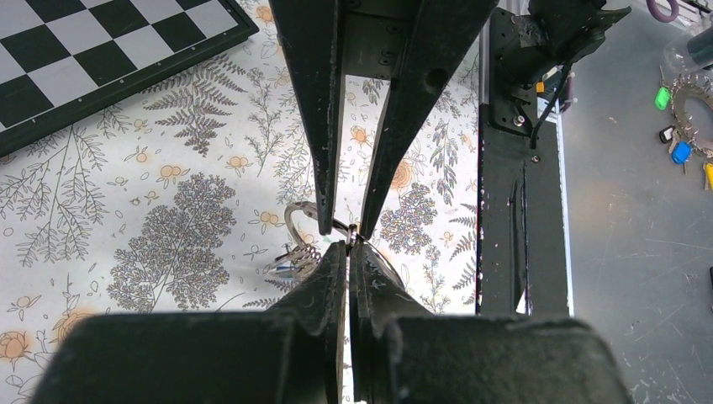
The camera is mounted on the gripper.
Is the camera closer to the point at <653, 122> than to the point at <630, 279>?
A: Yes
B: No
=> B: No
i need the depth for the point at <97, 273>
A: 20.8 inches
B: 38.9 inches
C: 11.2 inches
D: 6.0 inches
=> C: 11.2 inches
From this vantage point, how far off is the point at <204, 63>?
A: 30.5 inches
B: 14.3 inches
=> B: 14.3 inches
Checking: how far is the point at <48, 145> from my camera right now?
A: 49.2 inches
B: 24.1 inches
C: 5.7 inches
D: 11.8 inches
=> D: 11.8 inches
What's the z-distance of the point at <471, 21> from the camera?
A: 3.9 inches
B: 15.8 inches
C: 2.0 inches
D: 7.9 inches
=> A: 3.9 inches
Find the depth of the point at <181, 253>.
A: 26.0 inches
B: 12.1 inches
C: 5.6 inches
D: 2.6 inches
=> B: 12.1 inches
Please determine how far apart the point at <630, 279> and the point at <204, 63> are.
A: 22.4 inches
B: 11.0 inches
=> A: 22.4 inches
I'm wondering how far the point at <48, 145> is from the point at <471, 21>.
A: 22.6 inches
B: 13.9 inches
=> B: 13.9 inches
